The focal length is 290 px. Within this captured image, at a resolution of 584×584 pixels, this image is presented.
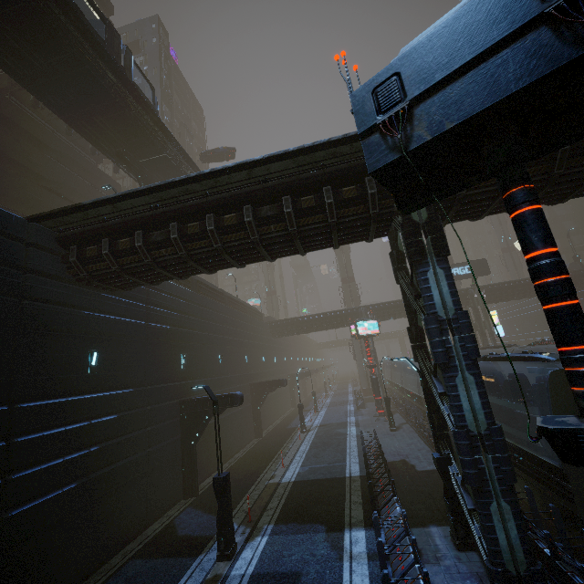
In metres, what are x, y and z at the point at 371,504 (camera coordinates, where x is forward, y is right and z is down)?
(10.84, 2.97, 7.88)

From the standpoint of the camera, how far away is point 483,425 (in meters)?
7.47

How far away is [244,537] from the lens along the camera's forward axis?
1091 cm

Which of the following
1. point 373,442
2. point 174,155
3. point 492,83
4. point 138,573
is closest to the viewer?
point 492,83

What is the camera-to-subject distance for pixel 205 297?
23.3 metres

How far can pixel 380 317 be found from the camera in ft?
123

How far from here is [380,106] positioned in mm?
3641

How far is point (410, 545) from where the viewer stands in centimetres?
736

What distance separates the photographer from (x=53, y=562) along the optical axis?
8.99 meters

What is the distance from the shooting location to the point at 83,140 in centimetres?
2861

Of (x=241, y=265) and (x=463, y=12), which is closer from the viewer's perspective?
(x=463, y=12)

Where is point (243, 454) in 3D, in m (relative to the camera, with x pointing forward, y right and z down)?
(22.17, -3.71, 12.37)

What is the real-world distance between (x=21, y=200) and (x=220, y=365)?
18.4m

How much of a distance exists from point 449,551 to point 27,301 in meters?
15.1

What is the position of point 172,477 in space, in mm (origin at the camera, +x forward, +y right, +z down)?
(15055, -6187, 9574)

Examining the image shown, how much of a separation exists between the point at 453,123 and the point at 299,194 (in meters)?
6.90

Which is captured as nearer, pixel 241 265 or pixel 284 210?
pixel 284 210

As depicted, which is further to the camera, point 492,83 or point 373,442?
point 373,442

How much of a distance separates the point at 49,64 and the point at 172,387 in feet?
60.9

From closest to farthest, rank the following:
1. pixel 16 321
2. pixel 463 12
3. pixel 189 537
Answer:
pixel 463 12 < pixel 16 321 < pixel 189 537

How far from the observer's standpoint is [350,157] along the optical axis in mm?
9461

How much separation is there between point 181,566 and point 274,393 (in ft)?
87.2

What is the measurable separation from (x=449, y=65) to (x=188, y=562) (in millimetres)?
14387
